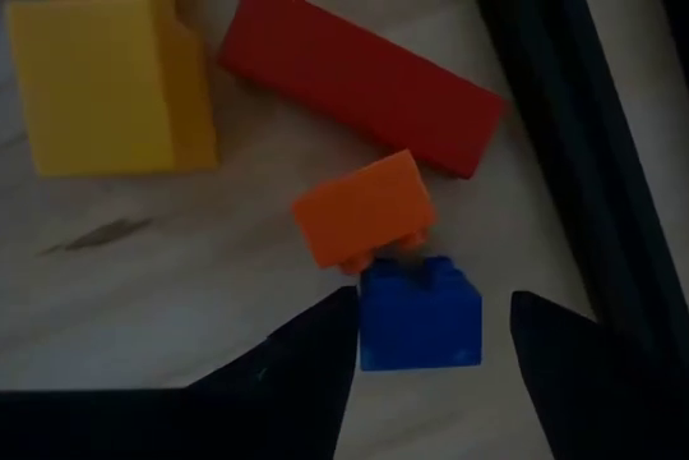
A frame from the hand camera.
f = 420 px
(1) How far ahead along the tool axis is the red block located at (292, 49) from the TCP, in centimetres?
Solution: 2.2 cm
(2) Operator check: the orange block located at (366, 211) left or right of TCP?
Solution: Left
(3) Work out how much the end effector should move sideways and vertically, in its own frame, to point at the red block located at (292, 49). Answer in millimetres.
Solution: 39 mm to the left, 63 mm up
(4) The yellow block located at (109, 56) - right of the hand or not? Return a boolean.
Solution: False
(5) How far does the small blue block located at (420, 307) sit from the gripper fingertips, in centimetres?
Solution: 0.7 cm
